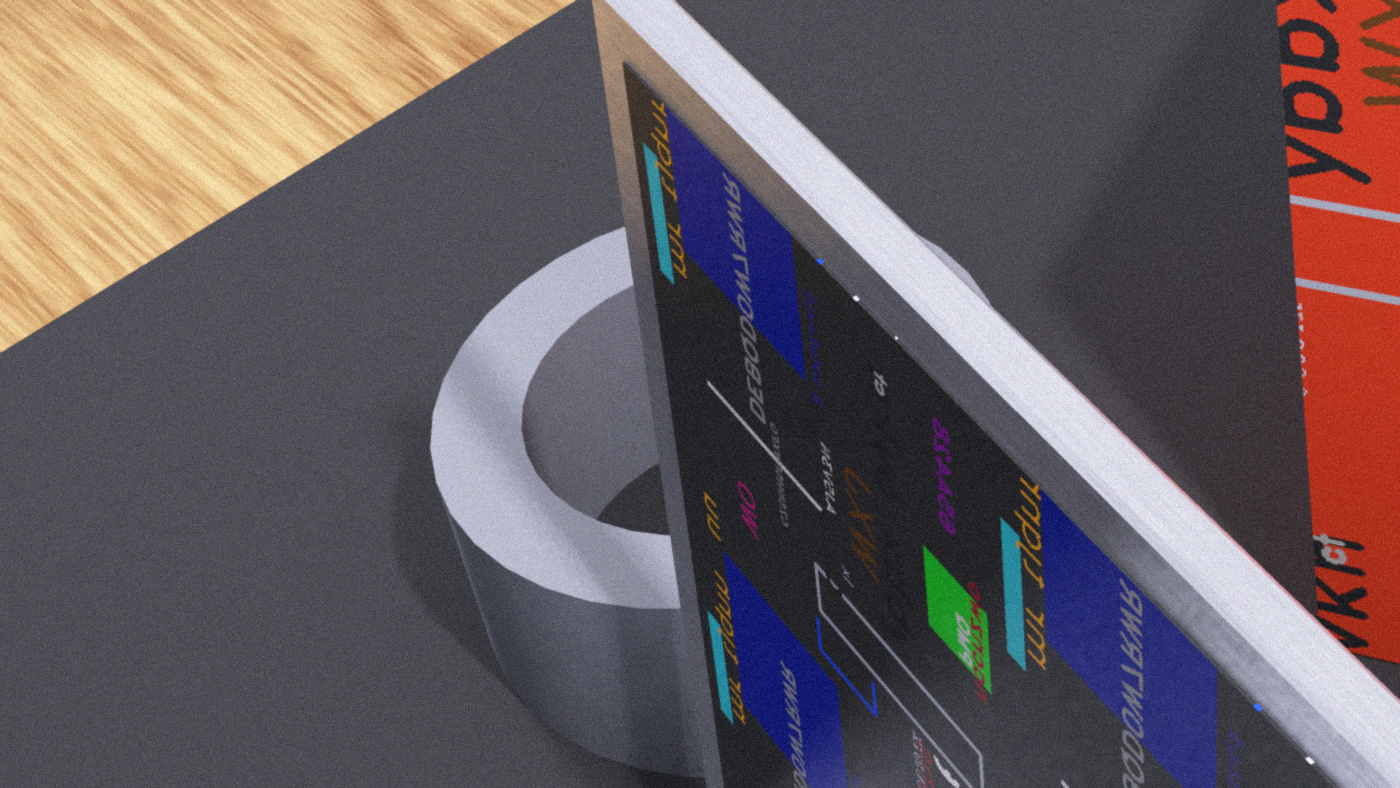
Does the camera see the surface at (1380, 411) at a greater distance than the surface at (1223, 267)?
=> no
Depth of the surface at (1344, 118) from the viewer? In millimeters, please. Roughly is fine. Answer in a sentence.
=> In camera coordinates, the surface at (1344, 118) has a depth of 498 mm.
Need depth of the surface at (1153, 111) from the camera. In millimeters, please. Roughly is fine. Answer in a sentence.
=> The surface at (1153, 111) lies at roughly 713 mm from the camera.
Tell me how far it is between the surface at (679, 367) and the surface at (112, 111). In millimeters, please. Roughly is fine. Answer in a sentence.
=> The Euclidean distance from the surface at (679, 367) to the surface at (112, 111) measures 1700 mm.
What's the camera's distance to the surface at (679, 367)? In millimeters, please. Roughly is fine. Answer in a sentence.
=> The distance between the camera and the surface at (679, 367) comes out to 475 mm.
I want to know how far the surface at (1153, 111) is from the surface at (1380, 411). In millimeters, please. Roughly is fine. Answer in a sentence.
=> Measured in 3D, the distance from the surface at (1153, 111) to the surface at (1380, 411) is 187 mm.
